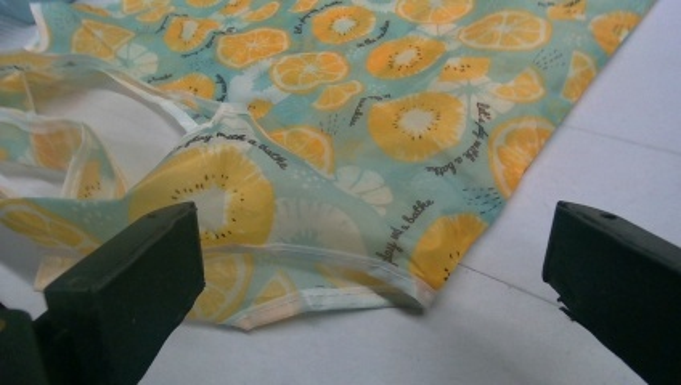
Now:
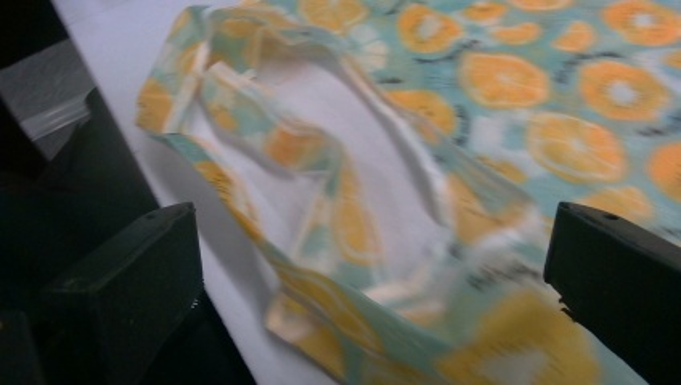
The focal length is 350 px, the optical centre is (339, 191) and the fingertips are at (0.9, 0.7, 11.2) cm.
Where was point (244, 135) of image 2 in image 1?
[17, 158]
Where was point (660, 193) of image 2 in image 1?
[372, 78]
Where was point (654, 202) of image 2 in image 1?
[366, 85]
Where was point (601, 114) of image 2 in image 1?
[330, 44]
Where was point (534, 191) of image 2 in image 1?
[278, 111]
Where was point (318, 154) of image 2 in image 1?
[79, 143]
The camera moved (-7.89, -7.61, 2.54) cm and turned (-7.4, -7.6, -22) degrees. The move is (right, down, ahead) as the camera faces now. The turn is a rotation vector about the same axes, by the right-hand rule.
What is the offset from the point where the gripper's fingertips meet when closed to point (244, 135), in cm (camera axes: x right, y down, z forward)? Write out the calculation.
Same point in image 1: (17, 158)
Lens distortion: small
Without the rotation = (17, 158) rotated by (7.4, 7.6, 22) degrees = (123, 14)
Parallax in x = 123 − 244 = -121 px
Pixels from centre = 123 − 339 = -216 px
Depth = (focal length × move right − pixels from centre × move ahead) ÷ parallax = (350 × (-7.89) − (-216) × 2.54) ÷ (-121) = (-2761.5 − (-548.64)) ÷ (-121) = -2212.86 ÷ (-121) = 18.3 cm
Right of the camera = (x − centre x) × depth ÷ focal length = (244 − 339) × 18.3 ÷ 350 = -5.0 cm
Down from the camera = (y − centre y) × depth ÷ focal length = (135 − 191) × 18.3 ÷ 350 = -2.9 cm
From the fingertips = (right, down, depth) − fingertips = (-5.0, -2.9, 18.3) − (0.9, 0.7, 11.2) = (-5.9, -3.6, 7.1) cm
Between the fingers? no
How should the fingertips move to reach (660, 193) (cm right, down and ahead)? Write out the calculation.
Same point in image 1: (372, 78)
Lens distortion: small
Without the rotation = (372, 78) rotated by (7.4, 7.6, 22) degrees = (474, 54)
Parallax in x = 474 − 660 = -186 px
Pixels from centre = 474 − 339 = 135 px
Depth = (focal length × move right − pixels from centre × move ahead) ÷ parallax = (350 × (-7.89) − 135 × 2.54) ÷ (-186) = (-2761.5 − 342.9) ÷ (-186) = -3104.4 ÷ (-186) = 16.7 cm
Right of the camera ≈ 15.5 cm
Down from the camera ≈ 0.1 cm
From the fingertips = (right, down, depth) − fingertips = (15.5, 0.1, 16.7) − (0.9, 0.7, 11.2) = (14.6, -0.6, 5.5) cm
Between the fingers? no
